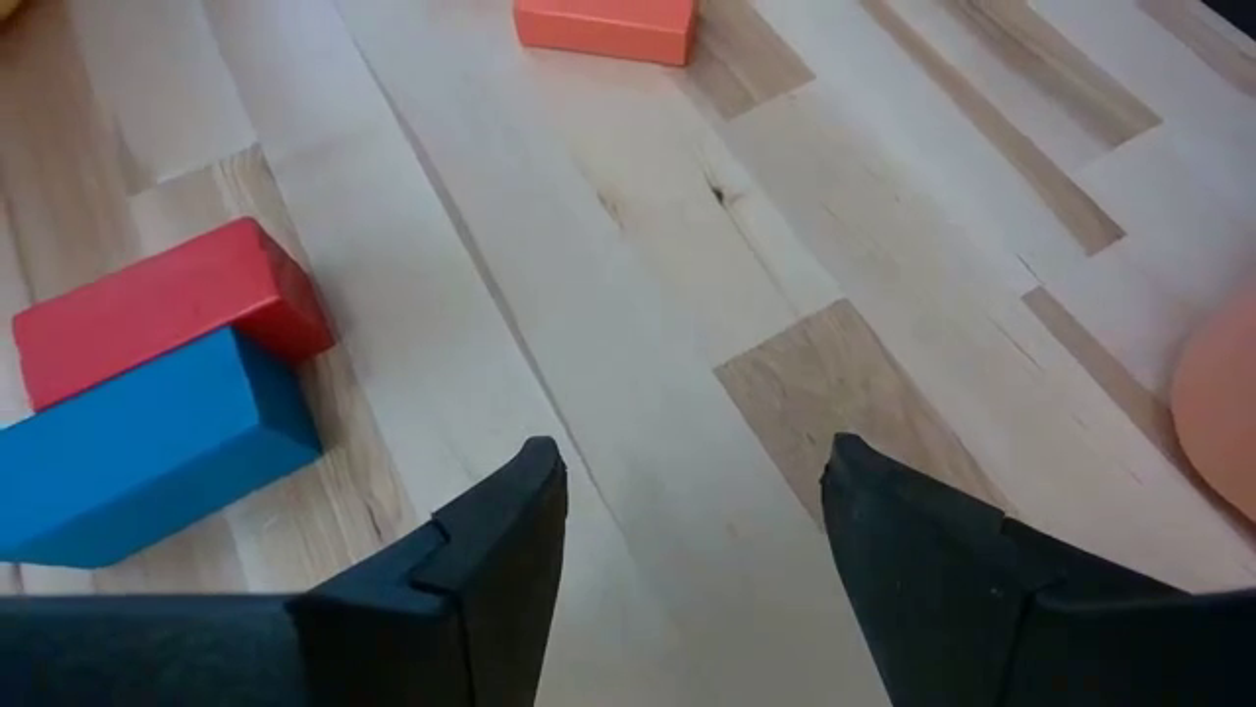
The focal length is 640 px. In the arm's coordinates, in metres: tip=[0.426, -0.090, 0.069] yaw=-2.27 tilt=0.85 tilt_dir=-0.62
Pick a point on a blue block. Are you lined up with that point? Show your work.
Blue block: pixel (136, 452)
Spot straight below the gripper: (694, 543)
Gap right in the image ≈ -0.123 m
Gap up in the image ≈ 0.013 m
Image right, in the arm's axes = (cos(yaw), sin(yaw)) = (cos(-2.27), sin(-2.27)) = (-0.644, -0.765)
Image up, in the arm's axes = (-sin(yaw), cos(yaw)) = (0.765, -0.644)
Move = gap right * image right + gap up * image up = -0.123 * (-0.644, -0.765) + 0.013 * (0.765, -0.644) = (0.089, 0.086) m
Target = tip + move = (0.426, -0.090) + (0.089, 0.086) = (0.515, -0.004) m
Distance to move = sqrt(0.089^2 + 0.086^2) = 0.124 m
Lined up (within 0.02 m)? 0.124 >= 0.02, so no
